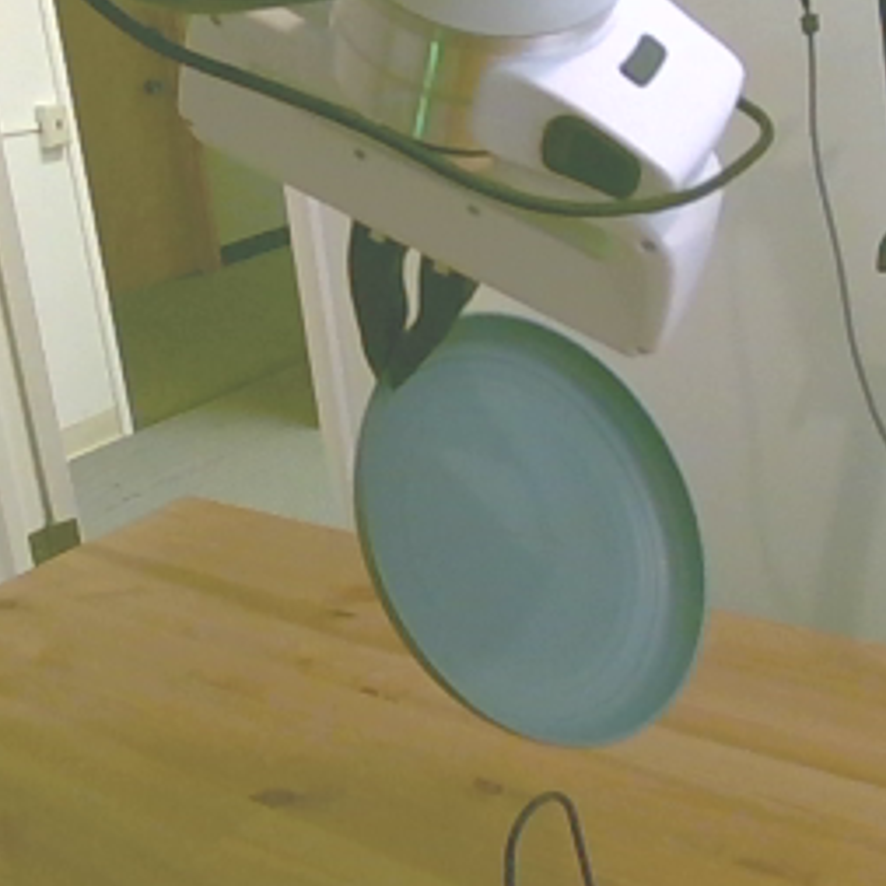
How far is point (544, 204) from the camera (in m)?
0.457
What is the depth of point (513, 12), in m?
0.384
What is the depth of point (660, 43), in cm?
42.1
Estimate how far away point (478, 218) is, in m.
0.474
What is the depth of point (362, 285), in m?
0.543
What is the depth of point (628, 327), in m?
0.472
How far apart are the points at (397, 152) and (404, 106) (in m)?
0.054
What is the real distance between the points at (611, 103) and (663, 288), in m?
0.072
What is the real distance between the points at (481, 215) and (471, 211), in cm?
0.4
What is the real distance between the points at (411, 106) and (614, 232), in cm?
8.2
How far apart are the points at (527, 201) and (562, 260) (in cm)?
2.4
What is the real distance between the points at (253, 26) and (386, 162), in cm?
6.4
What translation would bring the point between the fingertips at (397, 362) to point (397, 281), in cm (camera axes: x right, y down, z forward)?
0.0, -3.2, -5.4
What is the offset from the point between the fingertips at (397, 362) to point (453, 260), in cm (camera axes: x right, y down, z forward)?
2.0, -3.8, -7.9
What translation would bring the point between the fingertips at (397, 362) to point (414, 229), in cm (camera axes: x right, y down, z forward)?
0.6, -4.9, -9.1
